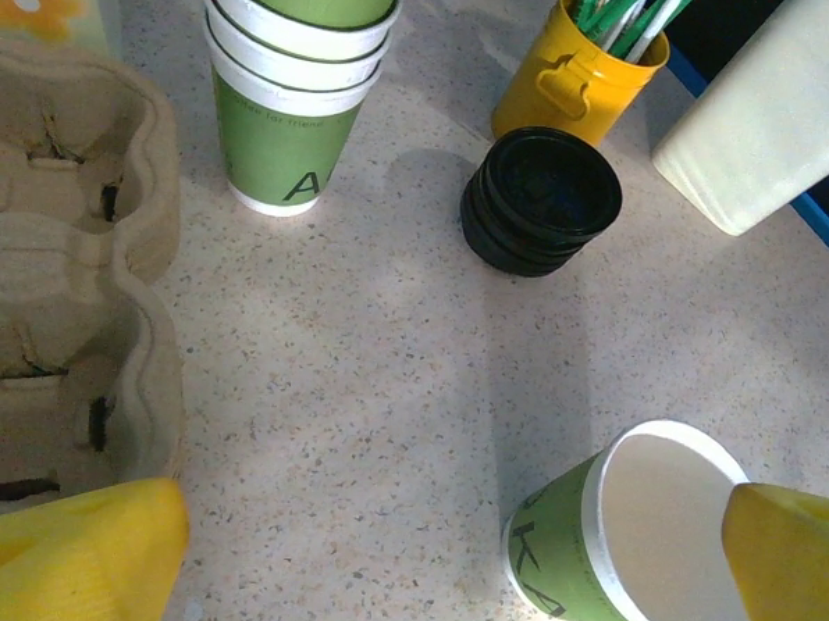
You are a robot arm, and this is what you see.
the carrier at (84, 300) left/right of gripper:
Left.
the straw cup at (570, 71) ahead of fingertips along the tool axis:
0.345m.
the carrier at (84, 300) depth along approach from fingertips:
0.113m.
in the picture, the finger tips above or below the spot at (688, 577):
Above.
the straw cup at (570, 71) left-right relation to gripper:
Right.
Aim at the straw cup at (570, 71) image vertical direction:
Up.
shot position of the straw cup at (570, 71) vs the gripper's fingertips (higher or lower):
Higher.
